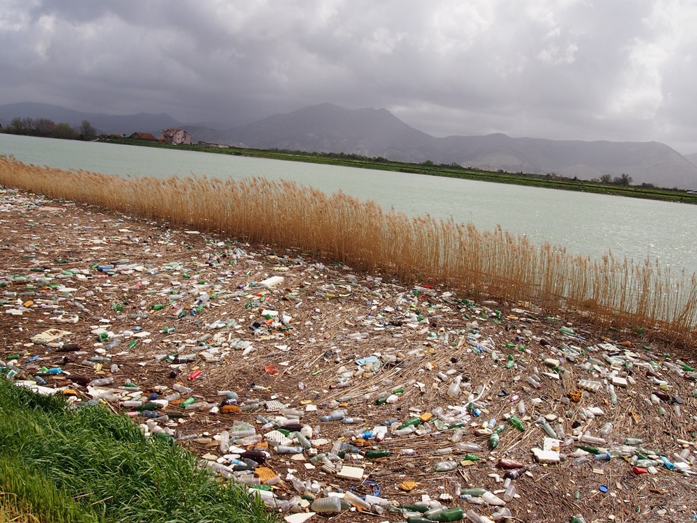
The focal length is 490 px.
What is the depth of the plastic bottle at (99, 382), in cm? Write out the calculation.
Endpoints: (89, 384), (113, 380)
Real size ~ 27.2 cm
Apparent size = sqrt((113 - 89)**2 + (384 - 380)**2) = 24 px
Distance = focal length * real size / apparent size = 490 * 27.2 / 24 = 555.3 cm
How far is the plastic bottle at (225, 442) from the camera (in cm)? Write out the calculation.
Endpoints: (225, 430), (224, 454)
Real size ~ 22.3 cm
Apparent size = sqrt((225 - 224)**2 + (454 - 430)**2) = 24 px
Distance = focal length * real size / apparent size = 490 * 22.3 / 24 = 455.3 cm
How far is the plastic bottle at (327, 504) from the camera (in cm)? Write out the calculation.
Endpoints: (310, 506), (341, 504)
Real size ~ 23.7 cm
Apparent size = sqrt((341 - 310)**2 + (506 - 504)**2) = 31 px
Distance = focal length * real size / apparent size = 490 * 23.7 / 31 = 374.6 cm
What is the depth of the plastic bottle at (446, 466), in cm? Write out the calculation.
Endpoints: (434, 468), (457, 464)
Real size ~ 22.0 cm
Apparent size = sqrt((457 - 434)**2 + (468 - 464)**2) = 23 px
Distance = focal length * real size / apparent size = 490 * 22.0 / 23 = 468.7 cm
